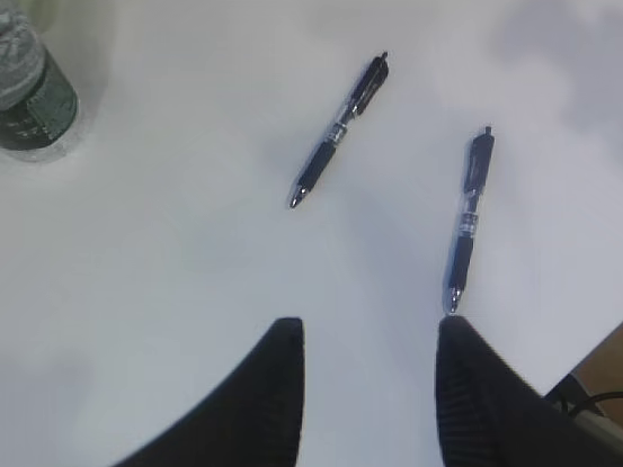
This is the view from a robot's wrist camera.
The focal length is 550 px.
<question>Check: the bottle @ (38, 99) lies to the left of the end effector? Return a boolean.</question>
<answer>True</answer>
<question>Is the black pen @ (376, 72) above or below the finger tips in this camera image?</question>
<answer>Above</answer>
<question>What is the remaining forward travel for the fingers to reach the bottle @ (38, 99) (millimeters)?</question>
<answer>214mm</answer>
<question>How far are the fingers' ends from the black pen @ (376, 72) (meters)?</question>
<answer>0.331m</answer>
